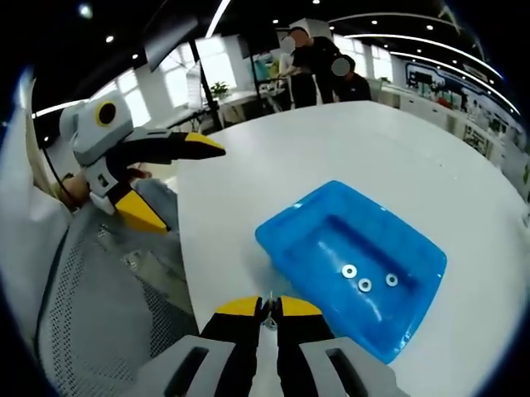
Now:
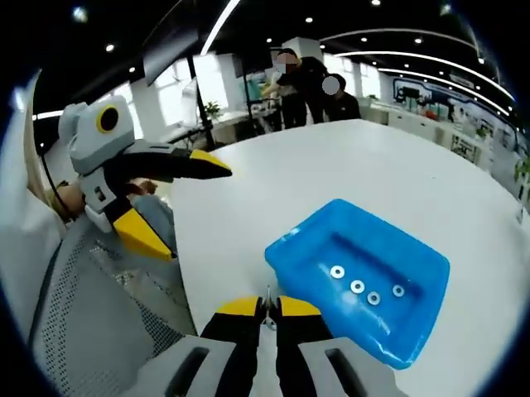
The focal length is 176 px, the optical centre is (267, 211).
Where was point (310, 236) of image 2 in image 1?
[303, 217]
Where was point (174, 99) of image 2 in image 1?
[179, 82]
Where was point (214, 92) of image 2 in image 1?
[221, 73]
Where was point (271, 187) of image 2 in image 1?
[272, 167]
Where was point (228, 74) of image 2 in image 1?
[234, 55]
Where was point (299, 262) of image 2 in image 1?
[293, 243]
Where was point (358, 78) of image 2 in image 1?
[370, 59]
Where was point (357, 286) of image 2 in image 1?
[349, 271]
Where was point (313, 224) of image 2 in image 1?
[306, 206]
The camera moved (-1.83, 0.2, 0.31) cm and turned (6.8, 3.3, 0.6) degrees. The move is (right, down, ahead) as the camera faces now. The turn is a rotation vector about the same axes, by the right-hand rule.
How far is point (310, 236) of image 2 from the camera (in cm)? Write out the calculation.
Match in image 1: (303, 217)
Lens distortion: small
Corrected for the turn = (303, 217) rotated by (-6.8, -3.3, -0.6) degrees = (293, 238)
Shift in x = 293 - 310 = -17 px
Pixels from centre = 293 - 267 = 26 px
Depth = (focal length · move right - pixels from centre · move ahead) / shift = (176 · (-1.83) - 26 · 0.31) / (-17) = (-322.08 - 8.06) / (-17) = -330.14 / (-17) = 19.4 cm
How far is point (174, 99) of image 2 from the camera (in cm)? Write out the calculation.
Match in image 1: (179, 82)
Lens distortion: too large to triangulate
Estimated depth ≈ 288.7 cm
